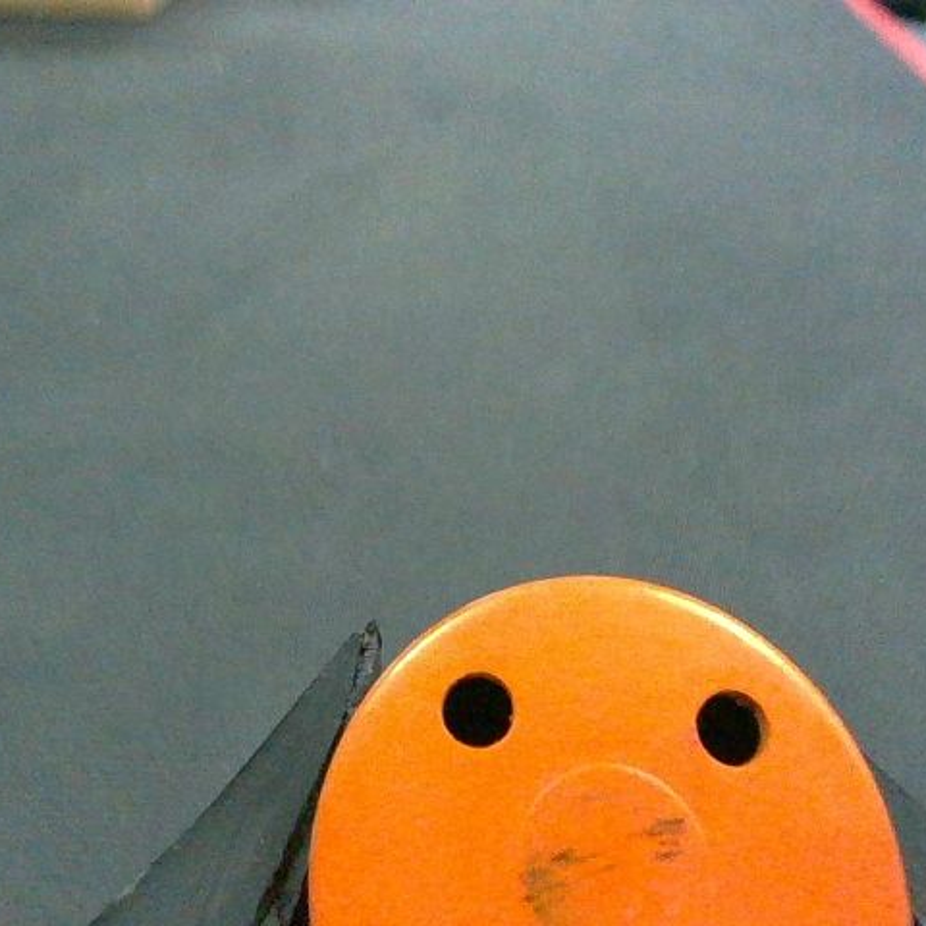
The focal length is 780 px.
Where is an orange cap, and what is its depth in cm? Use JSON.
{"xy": [589, 751], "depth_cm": 6.4}
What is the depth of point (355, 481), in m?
0.348
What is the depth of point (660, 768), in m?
0.064
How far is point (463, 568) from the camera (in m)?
0.315
